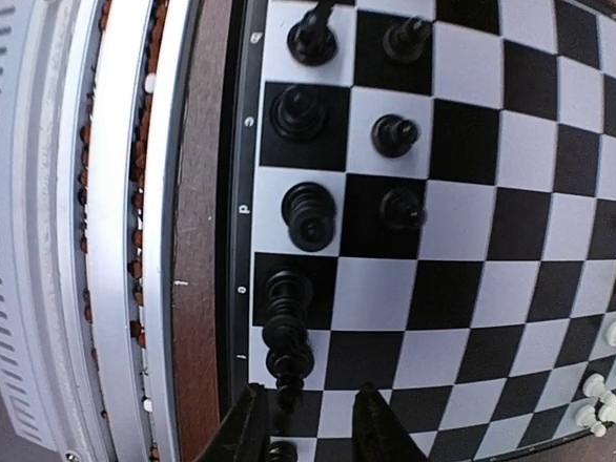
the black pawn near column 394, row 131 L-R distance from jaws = Right by 0.027 m.
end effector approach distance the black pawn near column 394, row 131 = 0.047 m.
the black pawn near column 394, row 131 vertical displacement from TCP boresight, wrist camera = Up by 0.065 m.
